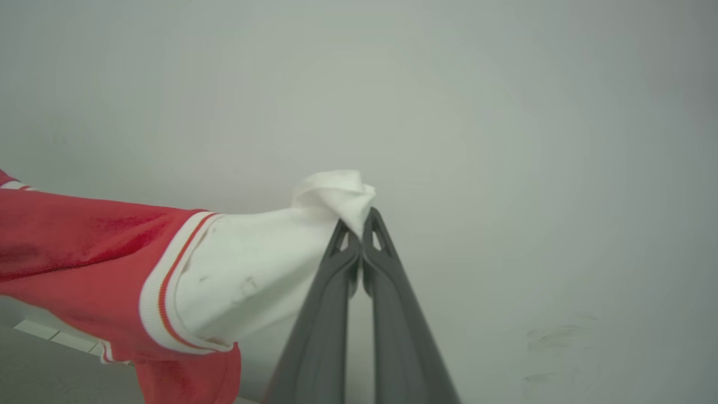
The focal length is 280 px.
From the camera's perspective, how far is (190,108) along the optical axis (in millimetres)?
305

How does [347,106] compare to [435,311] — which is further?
[435,311]

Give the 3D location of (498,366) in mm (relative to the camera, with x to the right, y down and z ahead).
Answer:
(231, 273, 439)

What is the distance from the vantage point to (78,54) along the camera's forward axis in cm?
28.9

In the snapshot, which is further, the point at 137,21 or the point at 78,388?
the point at 78,388

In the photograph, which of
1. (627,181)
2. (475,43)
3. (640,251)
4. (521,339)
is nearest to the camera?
(475,43)

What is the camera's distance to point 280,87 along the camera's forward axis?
11.47 inches

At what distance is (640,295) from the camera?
1.216ft

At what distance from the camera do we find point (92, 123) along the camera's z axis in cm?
31.9

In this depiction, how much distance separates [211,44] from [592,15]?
15.09 inches

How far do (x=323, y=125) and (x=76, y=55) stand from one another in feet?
0.948

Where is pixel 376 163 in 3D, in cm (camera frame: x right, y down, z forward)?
(2.1, -4.2, 31.9)

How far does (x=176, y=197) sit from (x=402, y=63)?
320 millimetres

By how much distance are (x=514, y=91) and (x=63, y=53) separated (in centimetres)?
49.8

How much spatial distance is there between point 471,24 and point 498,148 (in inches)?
5.06

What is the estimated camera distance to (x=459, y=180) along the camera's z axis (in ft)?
1.052

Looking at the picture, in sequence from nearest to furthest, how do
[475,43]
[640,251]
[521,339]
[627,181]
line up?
[475,43] < [627,181] < [640,251] < [521,339]

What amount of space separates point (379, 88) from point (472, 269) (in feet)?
0.858

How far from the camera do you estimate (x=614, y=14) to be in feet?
0.848

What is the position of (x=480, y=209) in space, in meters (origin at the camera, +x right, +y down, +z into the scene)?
(0.150, 0.011, 0.334)

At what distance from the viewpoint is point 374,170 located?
12.67 inches

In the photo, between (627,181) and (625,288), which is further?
(625,288)

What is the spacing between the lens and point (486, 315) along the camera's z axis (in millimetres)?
398
